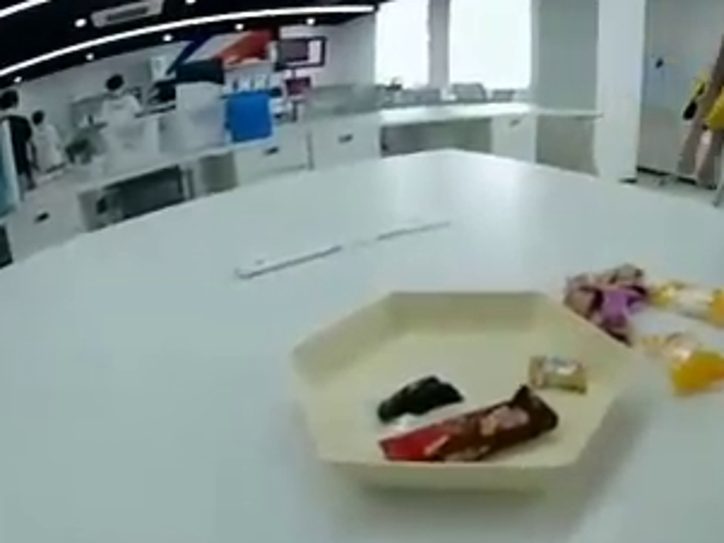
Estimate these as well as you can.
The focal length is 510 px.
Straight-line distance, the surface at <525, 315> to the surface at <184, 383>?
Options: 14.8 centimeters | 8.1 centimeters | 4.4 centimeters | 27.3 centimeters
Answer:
27.3 centimeters
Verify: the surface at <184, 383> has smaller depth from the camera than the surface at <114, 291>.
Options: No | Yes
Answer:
Yes
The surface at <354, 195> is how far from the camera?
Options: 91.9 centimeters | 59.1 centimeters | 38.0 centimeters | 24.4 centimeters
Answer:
91.9 centimeters
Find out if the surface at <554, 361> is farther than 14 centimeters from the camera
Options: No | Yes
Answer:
Yes
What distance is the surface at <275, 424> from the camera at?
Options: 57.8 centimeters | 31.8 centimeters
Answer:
31.8 centimeters
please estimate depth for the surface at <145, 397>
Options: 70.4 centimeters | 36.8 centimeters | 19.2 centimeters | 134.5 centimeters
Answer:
36.8 centimeters
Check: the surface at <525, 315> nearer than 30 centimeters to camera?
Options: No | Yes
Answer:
No
